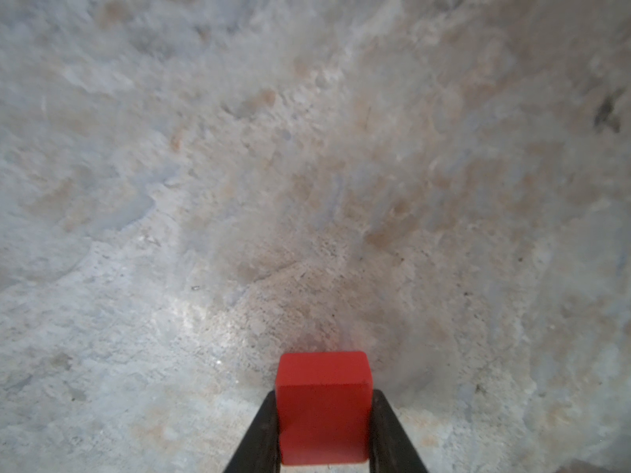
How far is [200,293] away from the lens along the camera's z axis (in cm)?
8.7

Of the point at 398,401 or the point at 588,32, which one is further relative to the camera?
the point at 398,401

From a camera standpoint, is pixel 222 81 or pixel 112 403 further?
pixel 112 403

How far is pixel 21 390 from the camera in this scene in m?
0.09

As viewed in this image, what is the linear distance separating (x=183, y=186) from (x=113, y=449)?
101 millimetres

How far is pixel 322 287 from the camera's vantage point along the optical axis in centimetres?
8.6

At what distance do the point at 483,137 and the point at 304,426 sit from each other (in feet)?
0.32

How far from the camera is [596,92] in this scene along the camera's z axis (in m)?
0.07

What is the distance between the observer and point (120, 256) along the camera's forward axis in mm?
85

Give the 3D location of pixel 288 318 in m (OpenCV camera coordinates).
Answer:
(-0.009, 0.026, 0.089)

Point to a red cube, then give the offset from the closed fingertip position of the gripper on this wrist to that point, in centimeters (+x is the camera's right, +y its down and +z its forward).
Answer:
[323,405], offset (0.0, -0.8, -1.2)

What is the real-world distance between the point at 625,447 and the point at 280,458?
5.59 inches

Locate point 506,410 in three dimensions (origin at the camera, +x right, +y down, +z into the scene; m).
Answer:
(0.074, 0.063, 0.096)

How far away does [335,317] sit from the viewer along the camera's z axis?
0.09m

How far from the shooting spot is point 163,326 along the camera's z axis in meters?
0.09

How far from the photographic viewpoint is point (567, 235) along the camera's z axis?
8.3 cm

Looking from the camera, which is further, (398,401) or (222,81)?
(398,401)
